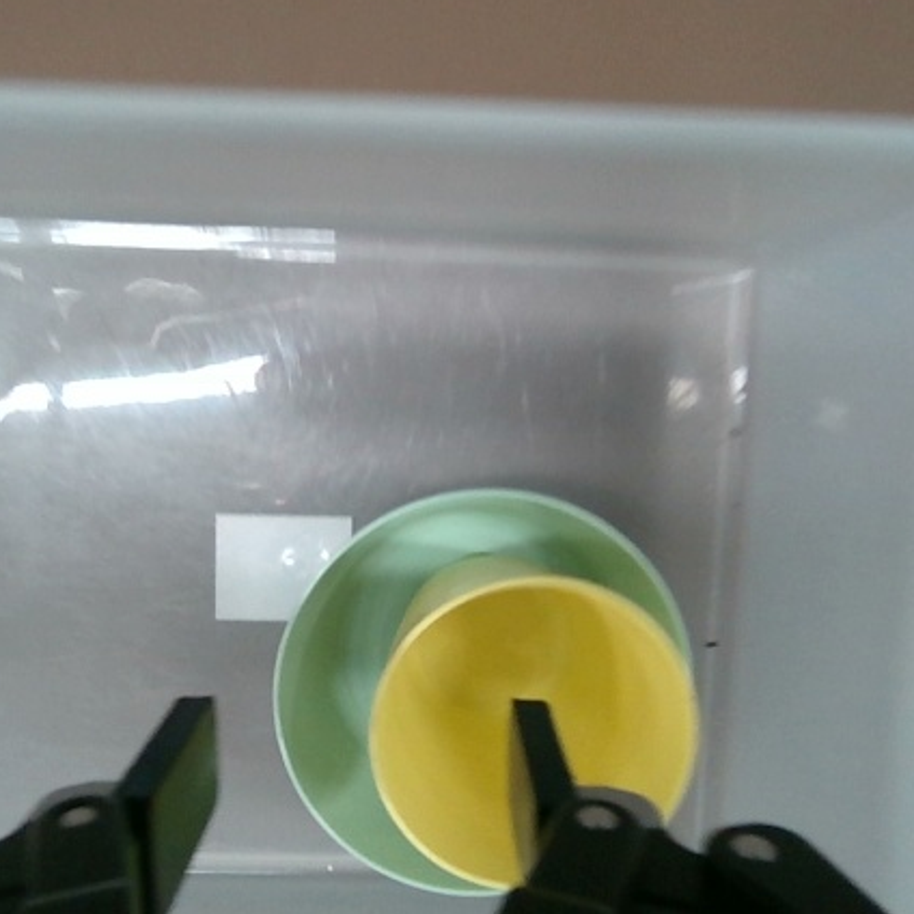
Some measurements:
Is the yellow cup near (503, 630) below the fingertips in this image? no
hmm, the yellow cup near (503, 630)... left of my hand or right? right
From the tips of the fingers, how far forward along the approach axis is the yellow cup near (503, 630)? approx. 3.5 in
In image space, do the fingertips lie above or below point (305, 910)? above
